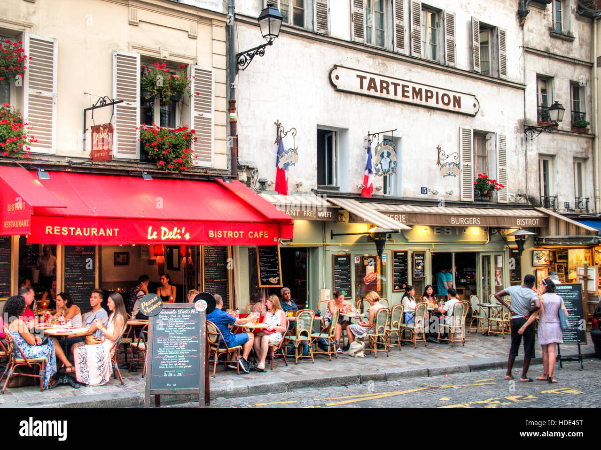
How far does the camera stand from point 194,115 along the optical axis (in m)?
11.5

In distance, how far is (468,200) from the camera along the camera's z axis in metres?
16.6

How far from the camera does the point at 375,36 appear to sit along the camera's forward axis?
14935 mm

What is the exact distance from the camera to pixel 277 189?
12.4 m

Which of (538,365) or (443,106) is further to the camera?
(443,106)

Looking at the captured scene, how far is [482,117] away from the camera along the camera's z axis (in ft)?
56.0

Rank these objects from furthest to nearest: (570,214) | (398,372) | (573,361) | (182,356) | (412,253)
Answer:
(570,214)
(412,253)
(573,361)
(398,372)
(182,356)

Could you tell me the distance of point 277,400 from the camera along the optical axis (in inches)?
320

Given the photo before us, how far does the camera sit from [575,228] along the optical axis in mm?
17021

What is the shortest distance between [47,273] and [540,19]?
17010 mm

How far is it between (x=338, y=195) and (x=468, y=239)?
5140mm

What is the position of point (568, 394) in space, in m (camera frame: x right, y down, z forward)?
(3.99, 2.53, 8.48)

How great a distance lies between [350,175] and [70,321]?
7.43 metres

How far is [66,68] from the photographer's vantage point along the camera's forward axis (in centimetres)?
1005

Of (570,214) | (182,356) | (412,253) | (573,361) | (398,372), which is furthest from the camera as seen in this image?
(570,214)

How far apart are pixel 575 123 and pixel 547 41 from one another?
296 cm

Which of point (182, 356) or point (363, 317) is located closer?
point (182, 356)

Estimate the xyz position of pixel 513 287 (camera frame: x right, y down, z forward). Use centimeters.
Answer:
(365, 107, 974)

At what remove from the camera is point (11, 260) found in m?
9.40

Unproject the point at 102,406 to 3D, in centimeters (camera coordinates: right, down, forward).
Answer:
(-260, 237, 745)

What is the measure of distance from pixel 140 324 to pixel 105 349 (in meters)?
1.61

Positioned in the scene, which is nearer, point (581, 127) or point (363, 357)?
point (363, 357)

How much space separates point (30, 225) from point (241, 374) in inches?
157
